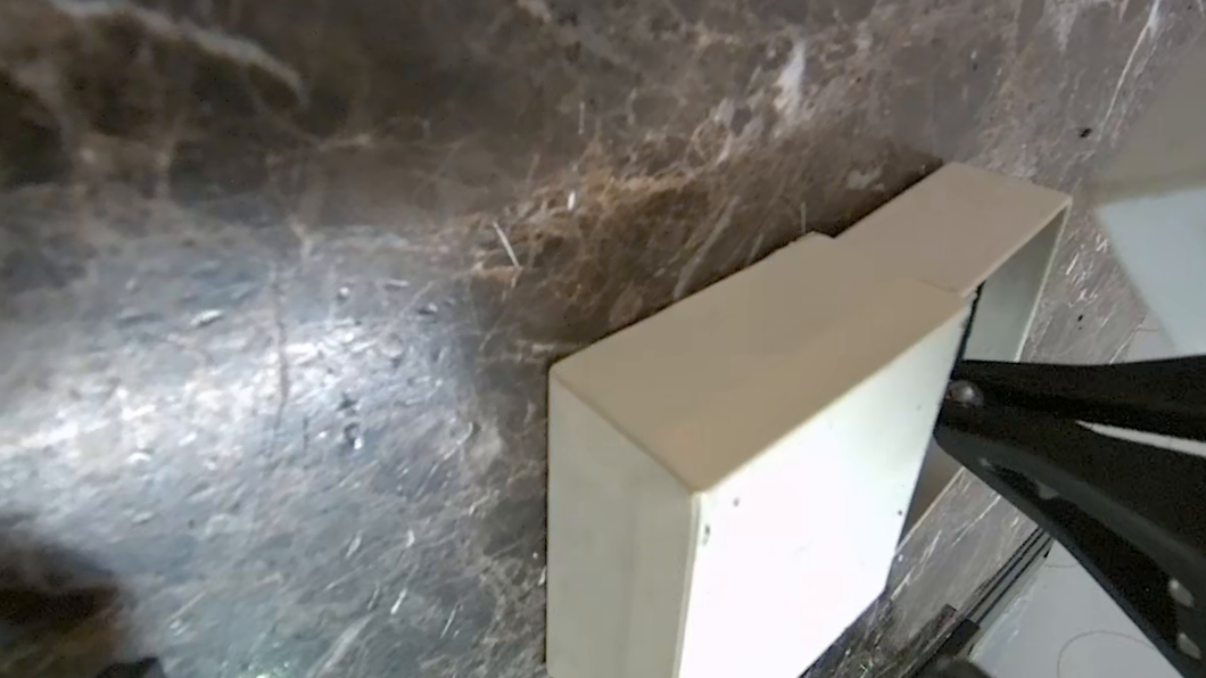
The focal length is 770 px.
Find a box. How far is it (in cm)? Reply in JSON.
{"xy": [730, 513], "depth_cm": 11.7}
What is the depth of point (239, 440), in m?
0.099
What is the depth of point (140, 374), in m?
0.087
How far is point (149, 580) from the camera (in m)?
0.098
